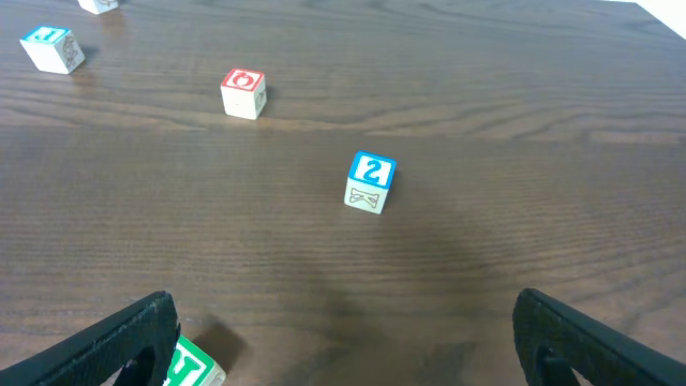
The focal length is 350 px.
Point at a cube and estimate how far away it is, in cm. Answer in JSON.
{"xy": [372, 169], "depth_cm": 24.6}
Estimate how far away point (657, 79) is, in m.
0.418
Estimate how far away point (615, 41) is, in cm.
47.3
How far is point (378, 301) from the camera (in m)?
0.219
